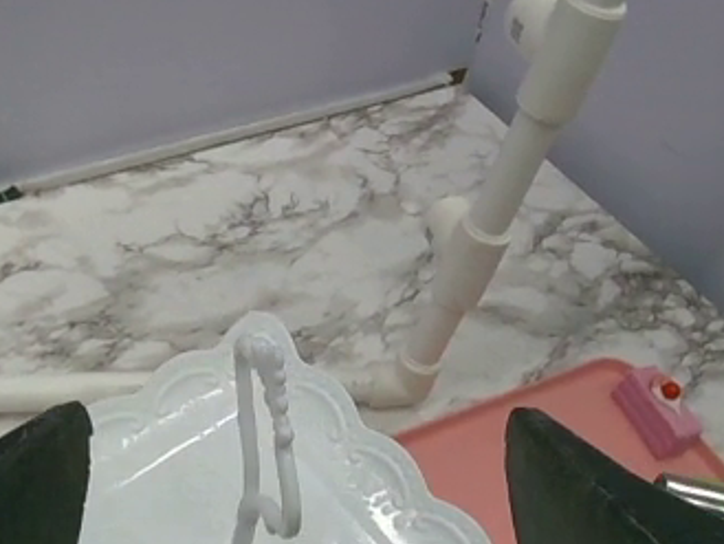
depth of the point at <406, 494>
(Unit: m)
0.280
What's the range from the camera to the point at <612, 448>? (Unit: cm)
65.8
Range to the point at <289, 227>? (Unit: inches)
29.8
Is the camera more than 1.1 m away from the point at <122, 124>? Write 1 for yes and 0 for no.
0
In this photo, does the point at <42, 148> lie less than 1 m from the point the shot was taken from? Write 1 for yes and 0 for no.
1
